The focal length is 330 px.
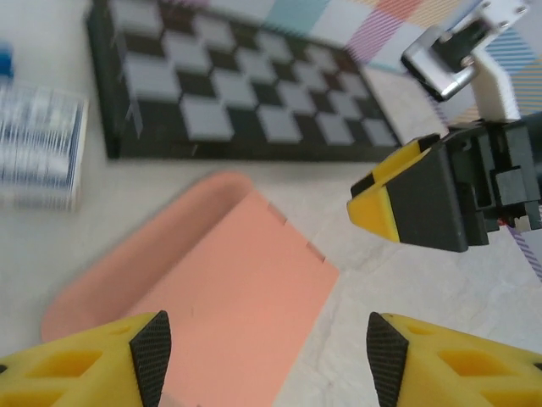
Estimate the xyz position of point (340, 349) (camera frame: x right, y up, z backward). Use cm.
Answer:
(6.6, -12.8, -29.2)

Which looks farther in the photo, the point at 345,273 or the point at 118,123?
the point at 345,273

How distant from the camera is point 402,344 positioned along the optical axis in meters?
0.071

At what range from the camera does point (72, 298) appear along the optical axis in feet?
0.696

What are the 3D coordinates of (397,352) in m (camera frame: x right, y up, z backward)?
(0.029, -0.033, -0.074)

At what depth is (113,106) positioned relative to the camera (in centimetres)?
24.8

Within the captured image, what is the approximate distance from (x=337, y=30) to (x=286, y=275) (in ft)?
1.518

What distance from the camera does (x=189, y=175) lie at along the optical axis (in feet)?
0.989

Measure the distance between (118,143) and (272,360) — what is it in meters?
0.192

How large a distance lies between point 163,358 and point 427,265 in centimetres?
39.6

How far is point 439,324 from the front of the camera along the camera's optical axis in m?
0.370

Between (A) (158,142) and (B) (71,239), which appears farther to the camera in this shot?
(A) (158,142)

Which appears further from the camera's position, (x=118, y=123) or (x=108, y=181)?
(x=108, y=181)

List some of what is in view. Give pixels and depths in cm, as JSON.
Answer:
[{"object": "box", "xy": [222, 279], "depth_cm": 22.2}]

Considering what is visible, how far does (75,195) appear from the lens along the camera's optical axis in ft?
0.744

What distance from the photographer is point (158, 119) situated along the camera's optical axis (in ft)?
0.866

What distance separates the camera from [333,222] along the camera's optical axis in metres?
0.365

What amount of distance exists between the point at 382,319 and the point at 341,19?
55.8 centimetres
